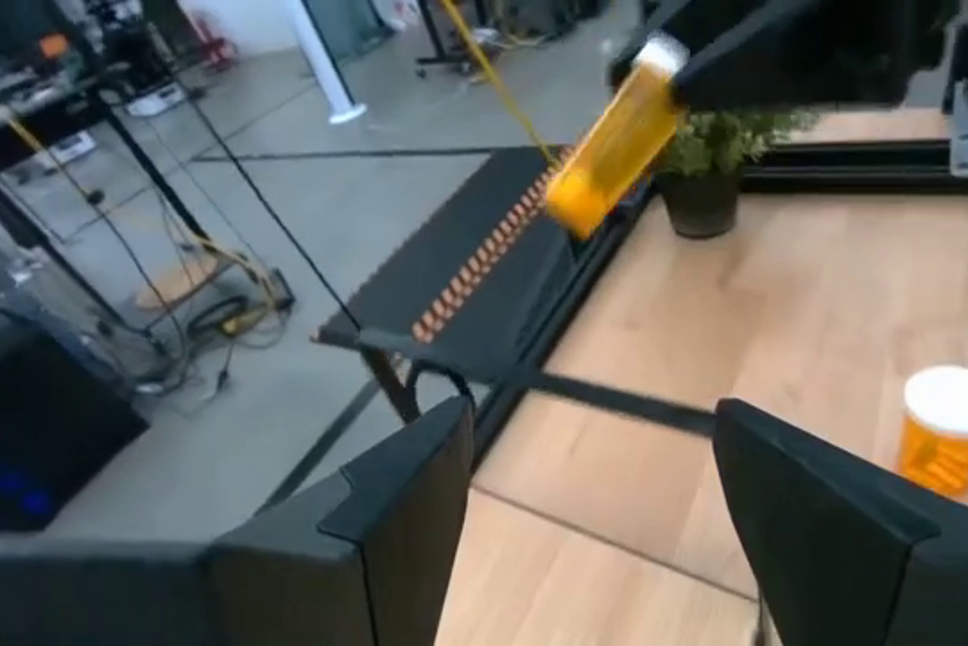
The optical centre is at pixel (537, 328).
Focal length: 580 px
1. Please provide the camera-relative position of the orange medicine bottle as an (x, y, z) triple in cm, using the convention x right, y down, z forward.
(3.3, -6.7, 18.4)
